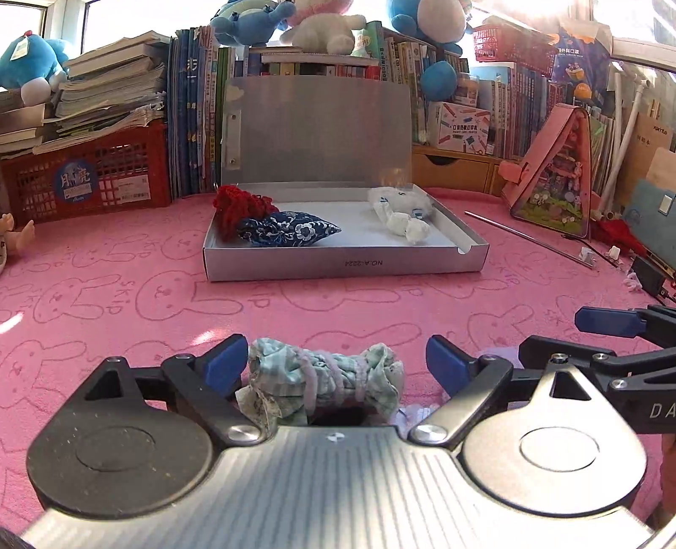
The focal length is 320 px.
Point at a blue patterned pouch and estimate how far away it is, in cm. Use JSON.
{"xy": [282, 229], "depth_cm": 32.0}
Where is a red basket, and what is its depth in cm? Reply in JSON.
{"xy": [496, 42], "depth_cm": 50.5}
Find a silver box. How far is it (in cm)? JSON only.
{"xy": [308, 143], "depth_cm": 47.9}
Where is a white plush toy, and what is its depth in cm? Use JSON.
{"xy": [400, 210], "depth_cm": 41.3}
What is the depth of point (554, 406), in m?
0.060
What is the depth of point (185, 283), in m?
0.276
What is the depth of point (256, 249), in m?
0.272
